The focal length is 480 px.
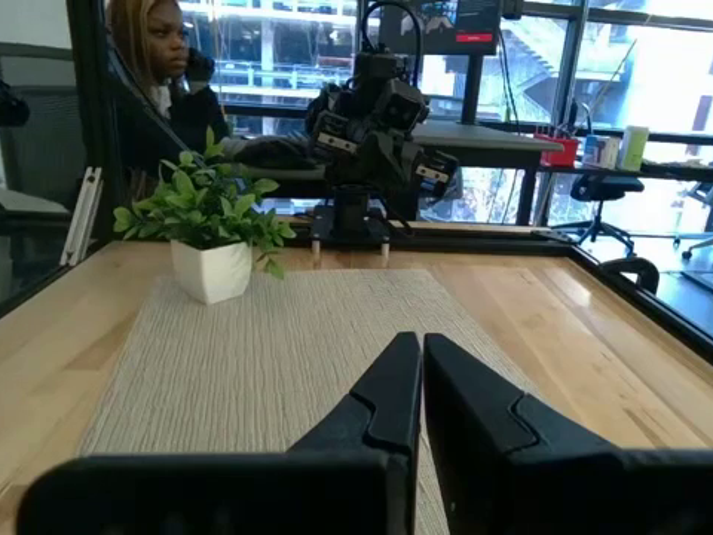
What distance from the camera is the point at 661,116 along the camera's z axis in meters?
3.532

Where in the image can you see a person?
(159, 60)

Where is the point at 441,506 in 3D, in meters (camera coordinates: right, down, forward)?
(0.053, 0.148, 0.297)

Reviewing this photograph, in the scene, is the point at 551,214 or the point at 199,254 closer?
the point at 199,254

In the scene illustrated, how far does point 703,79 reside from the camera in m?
3.455

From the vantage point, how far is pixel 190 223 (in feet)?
1.698

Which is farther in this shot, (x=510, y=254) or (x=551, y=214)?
(x=551, y=214)

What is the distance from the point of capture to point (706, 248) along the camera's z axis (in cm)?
350.4

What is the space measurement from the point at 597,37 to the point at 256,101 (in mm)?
2496

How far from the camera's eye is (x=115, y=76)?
669 mm

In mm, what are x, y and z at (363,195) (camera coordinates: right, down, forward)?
(11, -111, 749)

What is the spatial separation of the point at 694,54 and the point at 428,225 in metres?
3.761

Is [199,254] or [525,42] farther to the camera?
[525,42]

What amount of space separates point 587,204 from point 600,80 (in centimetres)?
91.5

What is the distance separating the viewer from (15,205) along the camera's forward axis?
0.764 m

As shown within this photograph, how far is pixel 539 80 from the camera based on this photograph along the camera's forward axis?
3495 mm

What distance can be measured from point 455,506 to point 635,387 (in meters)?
0.437

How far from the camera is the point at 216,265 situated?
538mm
